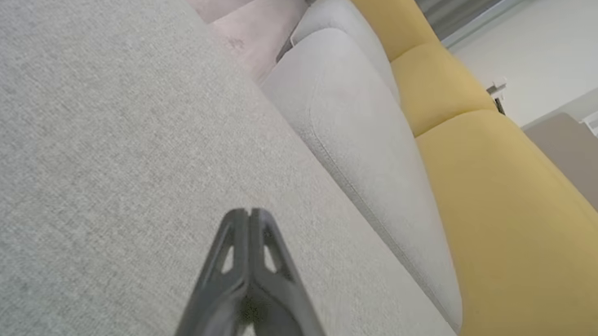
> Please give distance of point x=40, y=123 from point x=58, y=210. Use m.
Close to 0.041 m.
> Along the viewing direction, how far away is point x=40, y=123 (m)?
That's 0.157 m.
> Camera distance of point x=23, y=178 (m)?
Roughly 0.139 m.
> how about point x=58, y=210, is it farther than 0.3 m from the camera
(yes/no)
no
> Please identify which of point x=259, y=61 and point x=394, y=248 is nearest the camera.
Point x=394, y=248, I think.
